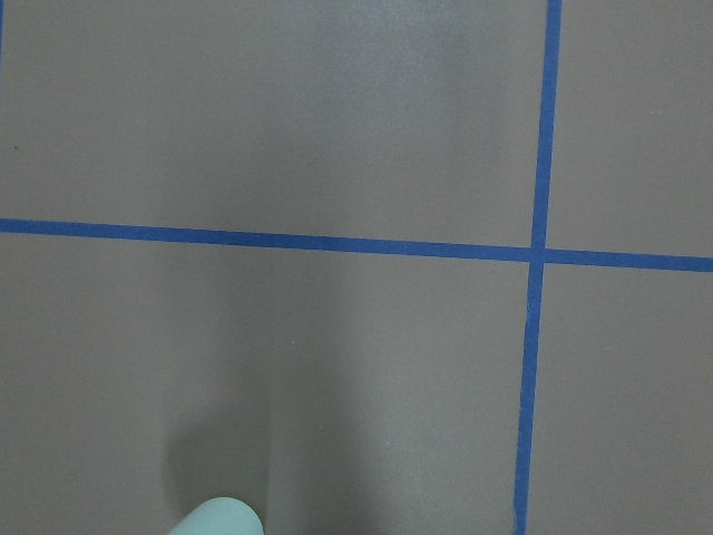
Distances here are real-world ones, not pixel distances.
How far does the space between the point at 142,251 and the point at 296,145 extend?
13.6 cm

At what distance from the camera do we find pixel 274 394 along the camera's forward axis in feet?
1.225

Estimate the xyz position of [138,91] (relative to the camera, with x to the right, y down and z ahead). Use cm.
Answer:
(-15.7, -12.5, 37.0)

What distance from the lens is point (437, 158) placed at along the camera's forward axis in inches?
14.34

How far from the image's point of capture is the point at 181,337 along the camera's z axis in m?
0.374

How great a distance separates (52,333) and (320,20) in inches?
11.77

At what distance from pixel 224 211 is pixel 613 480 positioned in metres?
0.340

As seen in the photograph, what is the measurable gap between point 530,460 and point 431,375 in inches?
3.71

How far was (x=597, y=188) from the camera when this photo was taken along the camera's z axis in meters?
0.361

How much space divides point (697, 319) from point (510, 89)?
0.687 feet

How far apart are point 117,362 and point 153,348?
2.9 cm

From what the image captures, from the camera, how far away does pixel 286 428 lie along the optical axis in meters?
0.374

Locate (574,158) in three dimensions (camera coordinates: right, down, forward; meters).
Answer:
(0.153, -0.075, 0.361)

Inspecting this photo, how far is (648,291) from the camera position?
0.363m

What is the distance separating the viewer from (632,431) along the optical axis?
0.366 meters

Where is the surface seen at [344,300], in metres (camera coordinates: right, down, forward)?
(-0.009, 0.025, 0.370)

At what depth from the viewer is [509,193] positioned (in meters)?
0.363

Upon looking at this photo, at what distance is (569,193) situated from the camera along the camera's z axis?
362mm
